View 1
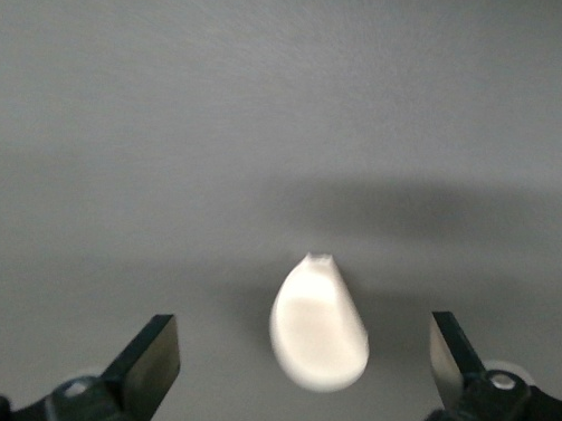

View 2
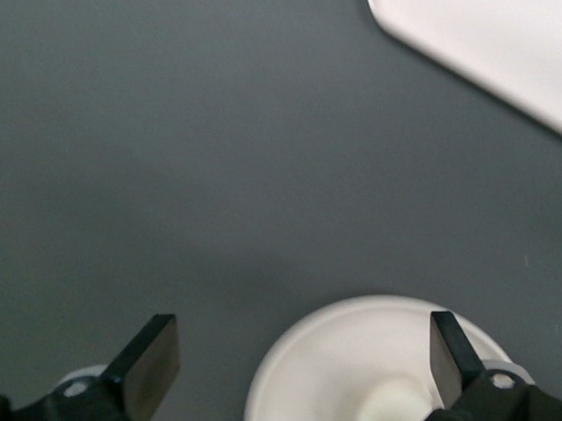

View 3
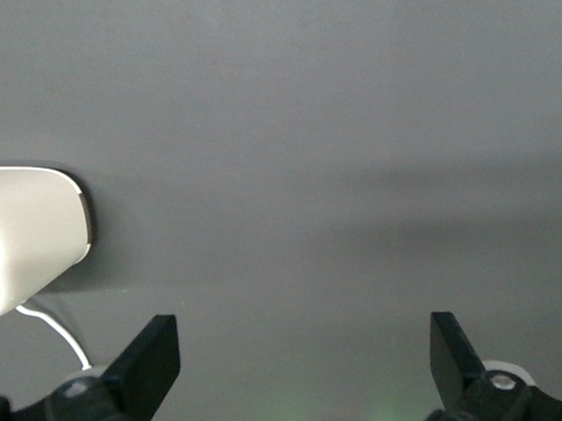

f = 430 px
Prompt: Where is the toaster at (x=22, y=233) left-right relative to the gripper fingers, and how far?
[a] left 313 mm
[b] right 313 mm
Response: a

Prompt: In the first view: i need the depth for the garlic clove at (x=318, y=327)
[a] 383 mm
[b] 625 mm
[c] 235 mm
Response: c

